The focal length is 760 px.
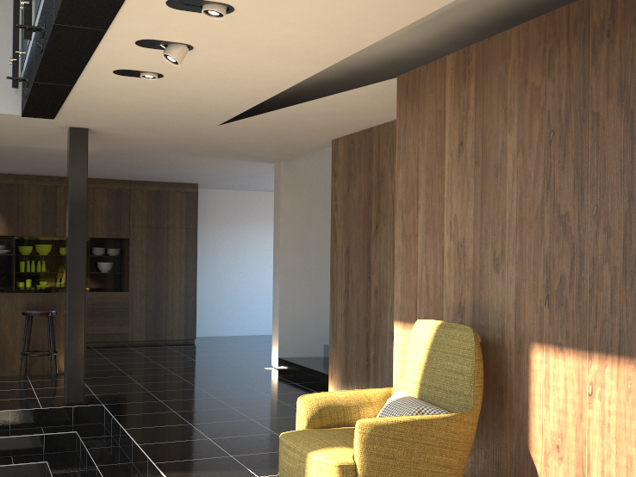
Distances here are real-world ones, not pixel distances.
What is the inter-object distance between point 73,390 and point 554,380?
16.6 feet

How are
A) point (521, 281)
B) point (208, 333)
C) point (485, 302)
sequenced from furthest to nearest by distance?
1. point (208, 333)
2. point (485, 302)
3. point (521, 281)

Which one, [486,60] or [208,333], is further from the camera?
[208,333]

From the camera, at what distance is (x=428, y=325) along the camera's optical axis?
4376 millimetres

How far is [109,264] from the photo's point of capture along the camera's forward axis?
12747mm

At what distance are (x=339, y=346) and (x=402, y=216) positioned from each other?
2.94 meters

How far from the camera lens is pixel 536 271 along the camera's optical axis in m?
3.93

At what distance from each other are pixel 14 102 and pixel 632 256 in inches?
215

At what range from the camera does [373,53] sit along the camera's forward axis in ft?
19.3

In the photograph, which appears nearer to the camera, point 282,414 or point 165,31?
point 165,31

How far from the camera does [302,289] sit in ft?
32.7

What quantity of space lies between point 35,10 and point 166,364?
251 inches

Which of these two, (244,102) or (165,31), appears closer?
(165,31)

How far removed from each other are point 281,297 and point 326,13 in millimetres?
6285

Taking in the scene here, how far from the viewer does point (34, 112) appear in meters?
6.56

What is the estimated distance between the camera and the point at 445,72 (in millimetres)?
4725

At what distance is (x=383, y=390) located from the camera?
4.52 m

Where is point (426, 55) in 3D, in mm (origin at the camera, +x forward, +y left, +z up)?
(5917, -827, 1403)

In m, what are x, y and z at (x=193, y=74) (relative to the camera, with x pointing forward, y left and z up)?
(5.24, 0.85, 1.13)

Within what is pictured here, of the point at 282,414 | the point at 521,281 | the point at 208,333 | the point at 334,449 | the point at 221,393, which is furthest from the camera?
the point at 208,333

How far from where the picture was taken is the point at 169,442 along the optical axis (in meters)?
5.87

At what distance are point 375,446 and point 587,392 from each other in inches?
40.1

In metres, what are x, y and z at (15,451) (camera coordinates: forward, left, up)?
(6.71, 2.71, -1.90)
